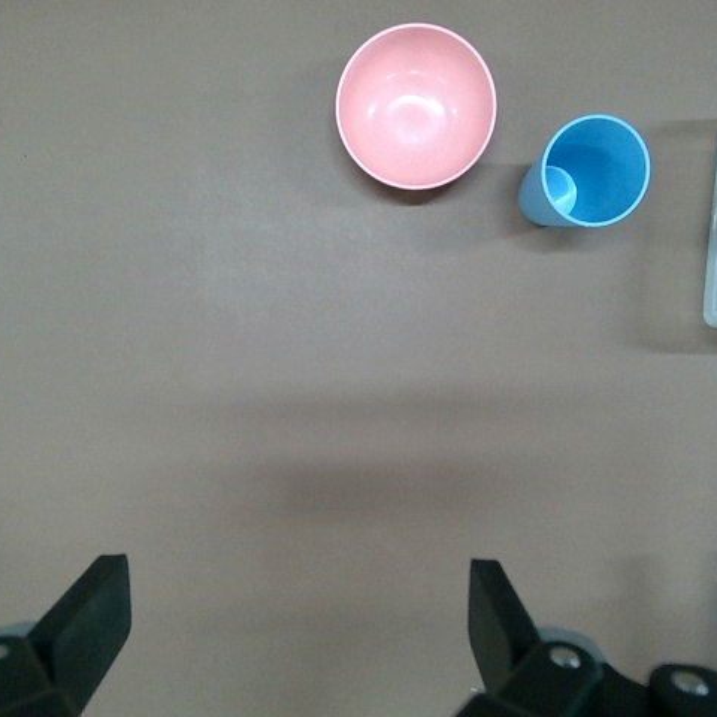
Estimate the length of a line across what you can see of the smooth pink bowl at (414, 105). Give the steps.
Physical size ≈ 13.5 cm
Edges: (335, 107), (496, 107)
Size in the image = 496 - 335 = 161 px
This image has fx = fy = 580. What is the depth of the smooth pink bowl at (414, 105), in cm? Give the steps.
Distance = focal length × physical size / size in the image = 580 × 13.5 / 161 = 48.6 cm
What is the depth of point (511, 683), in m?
0.10
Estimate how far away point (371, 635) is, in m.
0.58
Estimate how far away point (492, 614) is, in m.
0.12
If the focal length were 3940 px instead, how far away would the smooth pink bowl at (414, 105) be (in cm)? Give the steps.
Distance = focal length × physical size / size in the image = 3940 × 13.5 / 161 = 330.4 cm
